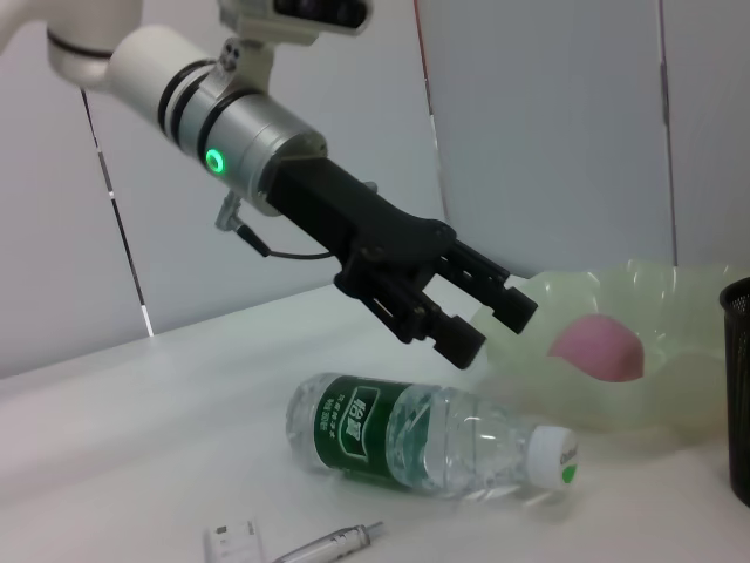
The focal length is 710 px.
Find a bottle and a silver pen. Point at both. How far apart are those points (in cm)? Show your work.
Bottle: pixel (438, 440), depth ≈ 39.2 cm
Silver pen: pixel (340, 544), depth ≈ 37.1 cm
Gap across the image ≈ 7.2 cm
Depth gap = 39.2 − 37.1 = 2.1 cm
Straight-line distance = √(gap across the image² + depth gap²) = √(7.2² + 2.1²) = 7.5 cm
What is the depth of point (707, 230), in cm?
55.9
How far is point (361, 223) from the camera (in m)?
0.360
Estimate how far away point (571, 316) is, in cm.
57.3
